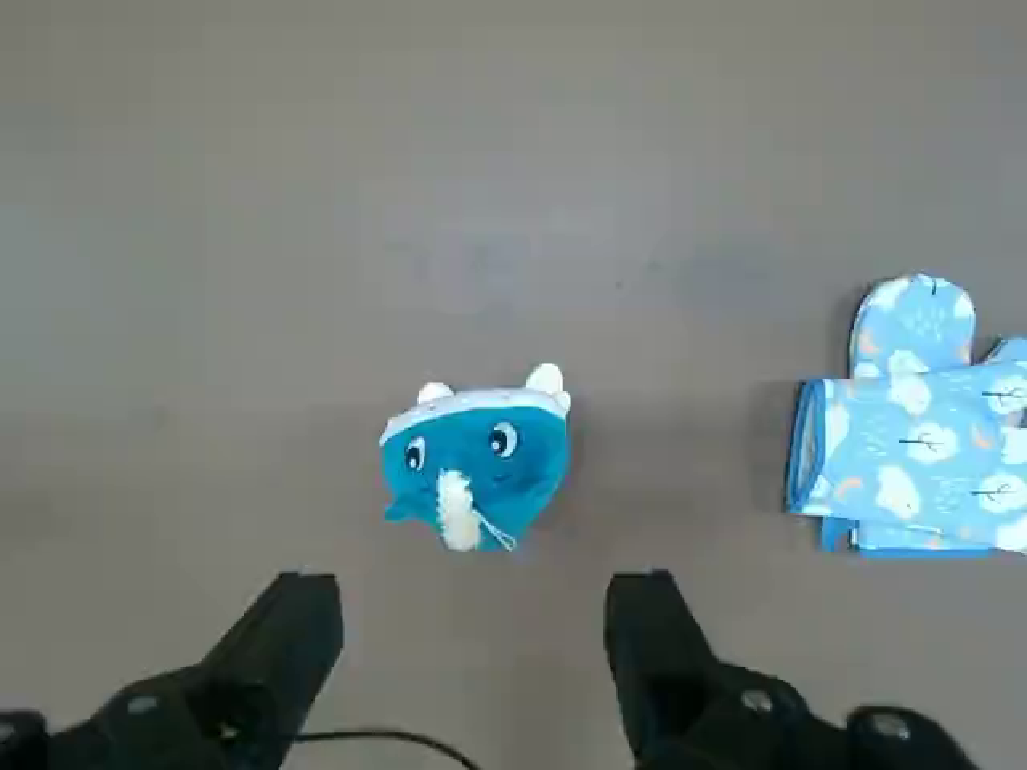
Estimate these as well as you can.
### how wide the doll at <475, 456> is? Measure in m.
0.138 metres.

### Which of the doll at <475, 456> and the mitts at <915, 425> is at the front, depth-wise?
The doll.

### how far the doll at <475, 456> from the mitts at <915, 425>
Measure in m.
0.411 metres.

